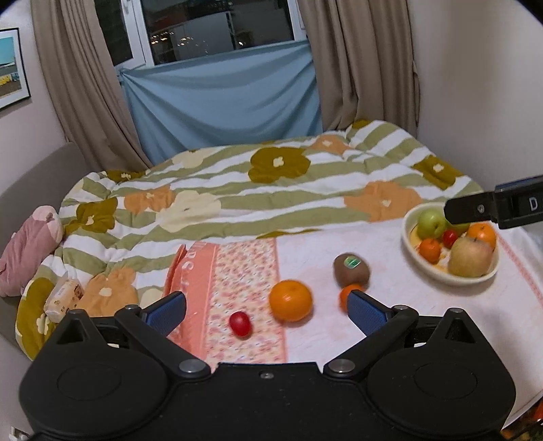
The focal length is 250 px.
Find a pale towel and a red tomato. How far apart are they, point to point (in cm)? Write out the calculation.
Pale towel: at (334, 338), depth ≈ 29.9 cm
Red tomato: at (240, 324), depth ≈ 31.5 cm
Gap in the image plane ≈ 12.1 cm
Depth gap = 31.5 - 29.9 = 1.6 cm
Straight-line distance = √(gap in the image plane² + depth gap²) = √(12.1² + 1.6²) = 12.2 cm
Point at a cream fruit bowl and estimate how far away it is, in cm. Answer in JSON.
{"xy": [412, 253], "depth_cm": 33.9}
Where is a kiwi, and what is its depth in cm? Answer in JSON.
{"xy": [351, 270], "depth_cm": 33.5}
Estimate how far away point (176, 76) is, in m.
1.215
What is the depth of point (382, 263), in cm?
37.6
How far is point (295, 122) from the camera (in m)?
1.483
